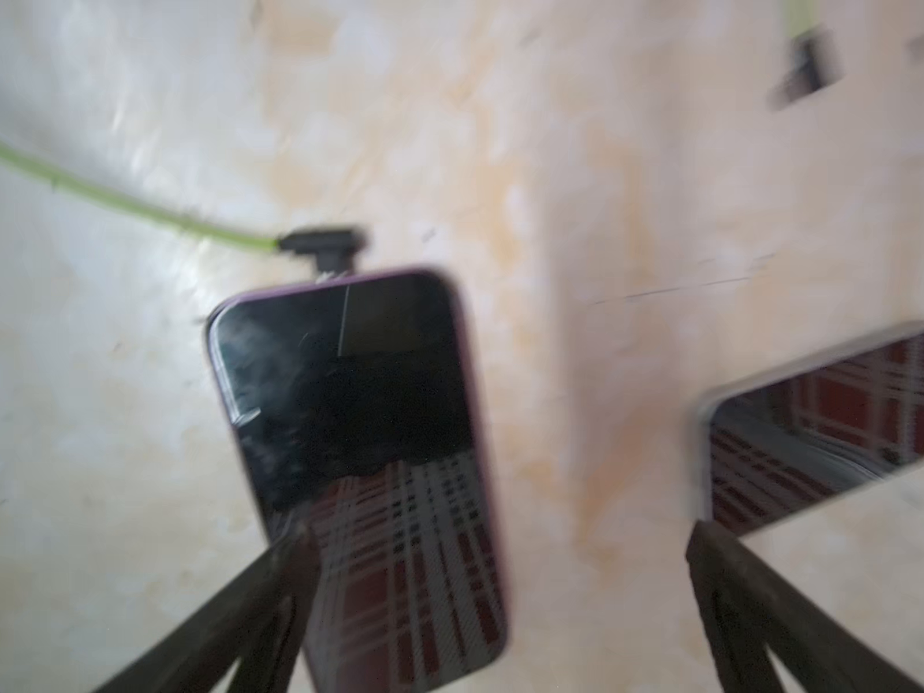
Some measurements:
1. Along the hand's own axes, what displacement gets it to the phone at [354, 431]? Answer in a sentence.
The end effector reaches the phone at [354, 431] with its fingertips after moving 4.9 cm left, 0.4 cm up and 4.1 cm forward.
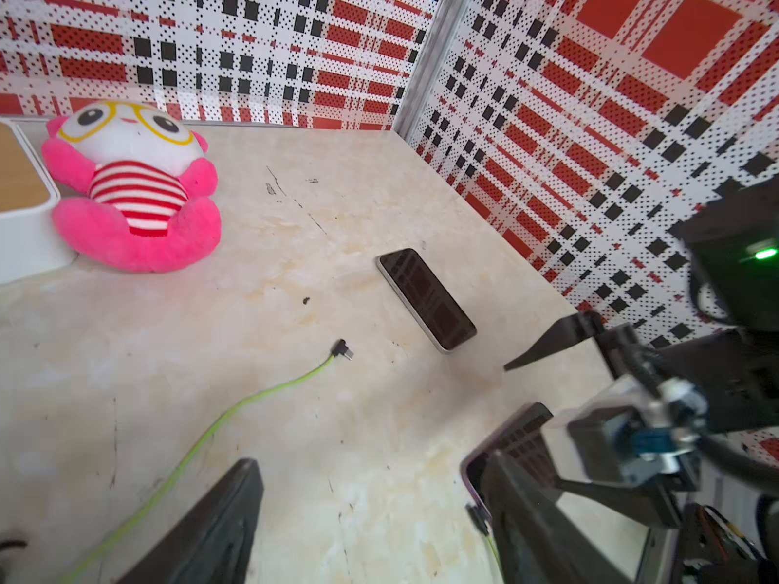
2. Along the hand's own axes, what displacement gets it to the pink plush toy at [132, 203]? Answer in a sentence.
The end effector reaches the pink plush toy at [132, 203] with its fingertips after moving 19.7 cm left, 2.5 cm up and 20.8 cm forward.
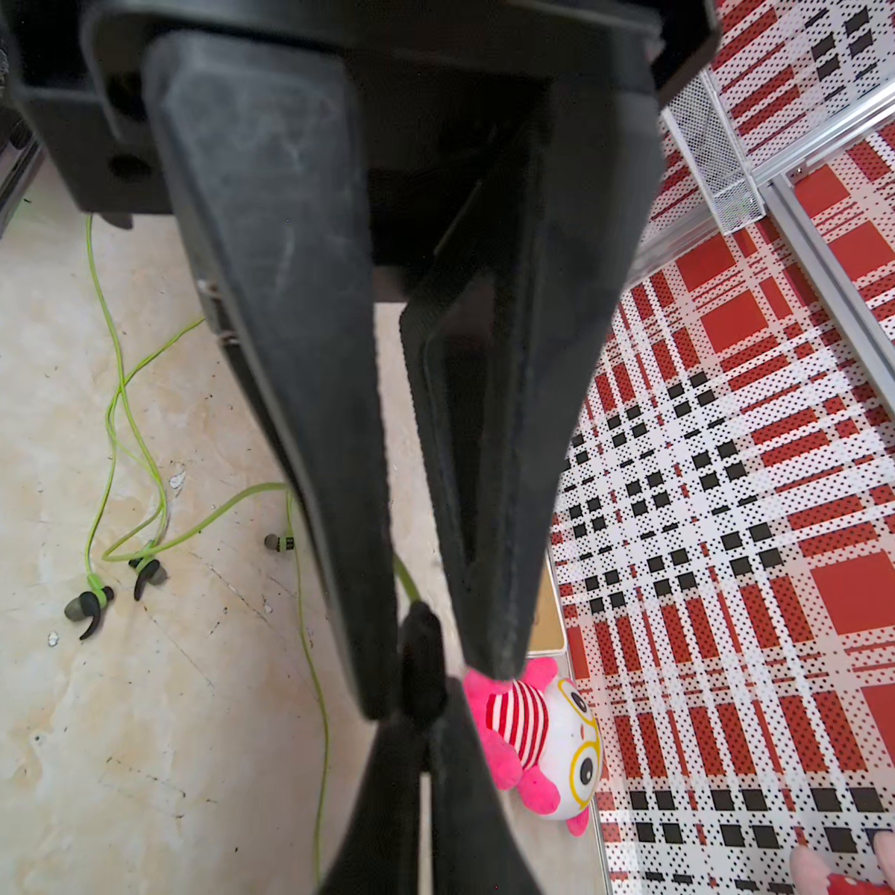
3. Along the hand's own axes, what displacement gets it to the black plug at [421, 648]? Answer in a sentence.
The end effector reaches the black plug at [421, 648] with its fingertips after moving 0.0 cm left, 1.6 cm up and 0.3 cm forward.
